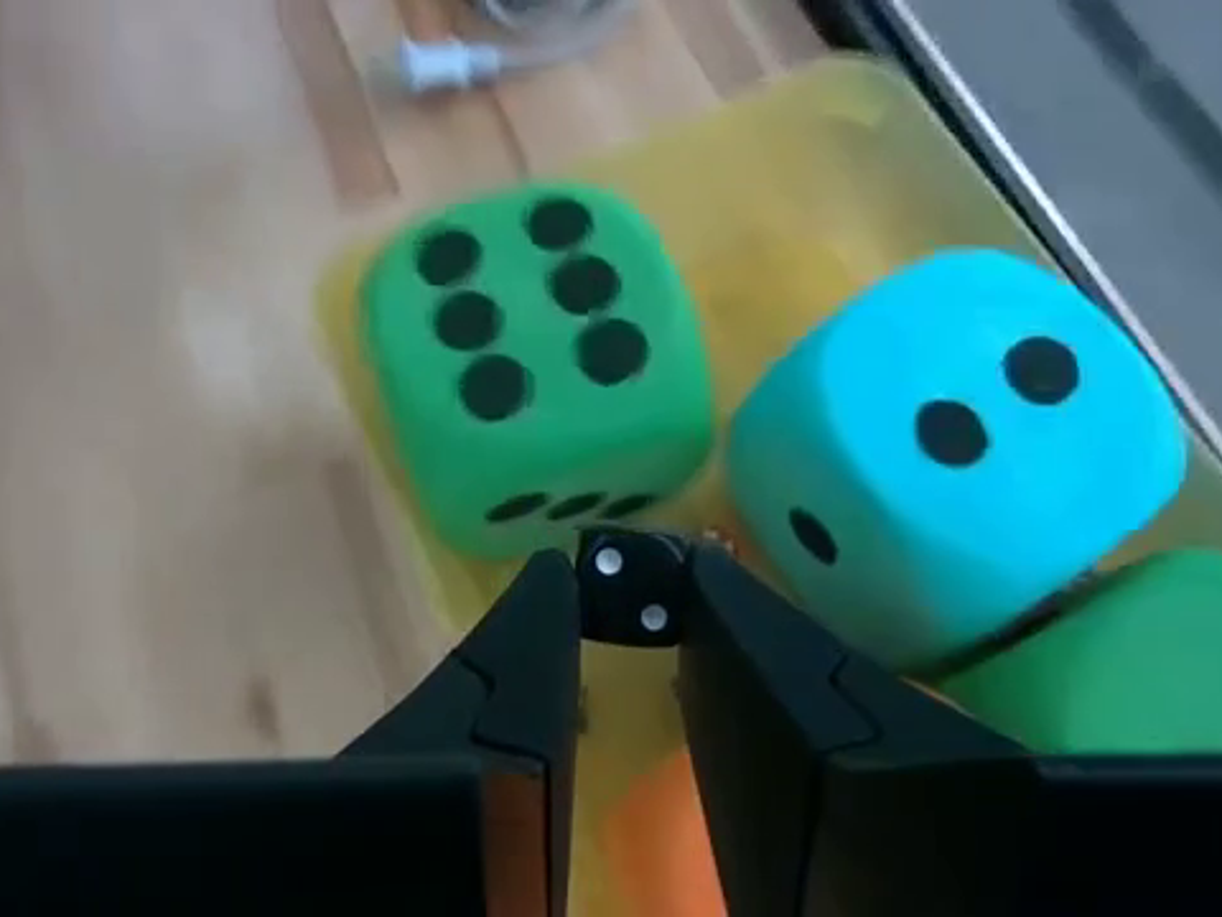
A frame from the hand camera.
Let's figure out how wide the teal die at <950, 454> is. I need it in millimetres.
101 millimetres
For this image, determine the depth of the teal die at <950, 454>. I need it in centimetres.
18.2 centimetres
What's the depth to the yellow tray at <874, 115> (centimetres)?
25.9 centimetres
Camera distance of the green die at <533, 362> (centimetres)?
19.2 centimetres
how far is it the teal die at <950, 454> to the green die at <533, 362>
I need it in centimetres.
9.5 centimetres
